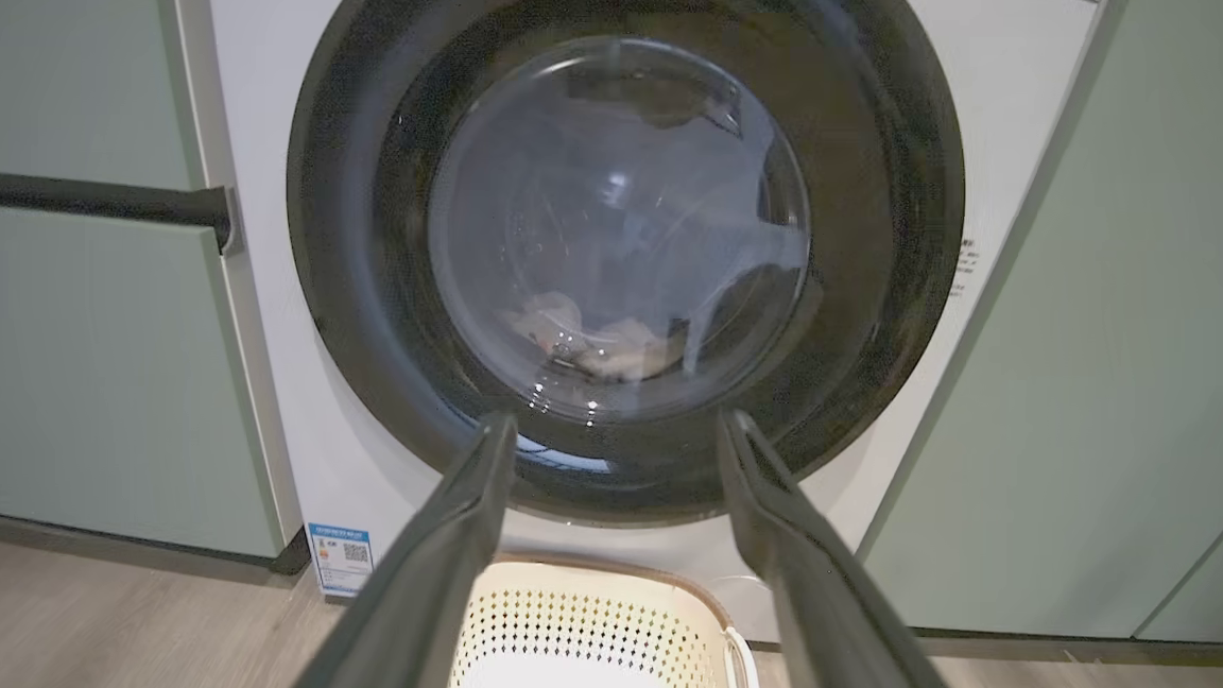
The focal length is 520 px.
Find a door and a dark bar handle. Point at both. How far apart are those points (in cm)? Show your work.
Door: pixel (365, 298), depth ~ 38.2 cm
Dark bar handle: pixel (80, 195), depth ~ 38.9 cm
Difference in the image plane ~ 25.6 cm
Depth difference = 38.9 - 38.2 = 0.7 cm
Total distance = sqrt(difference in the image plane**2 + depth difference**2) = sqrt(25.6**2 + 0.7**2) = 25.6 cm
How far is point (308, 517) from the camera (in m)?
0.53
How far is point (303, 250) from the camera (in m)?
0.36
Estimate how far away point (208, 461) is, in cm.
49.9
